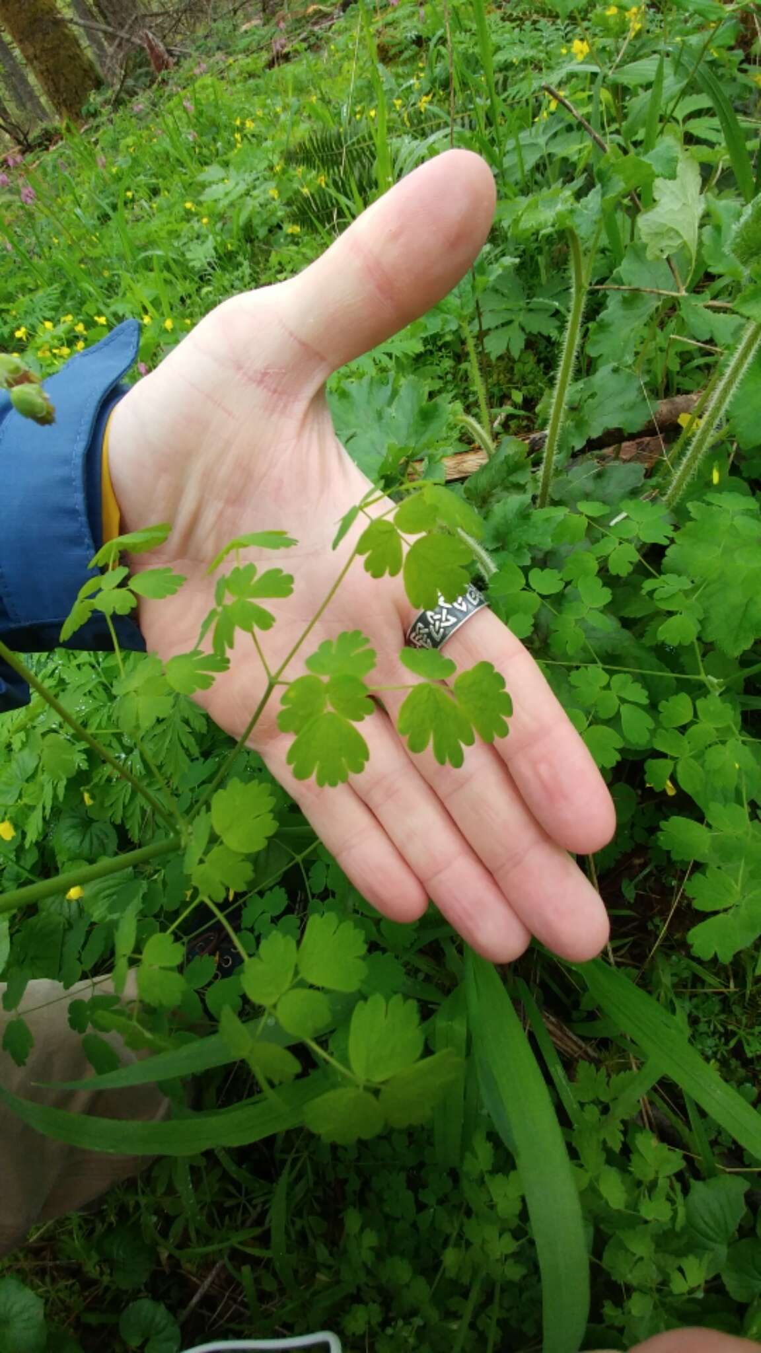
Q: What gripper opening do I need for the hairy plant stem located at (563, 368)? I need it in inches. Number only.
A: 0.2
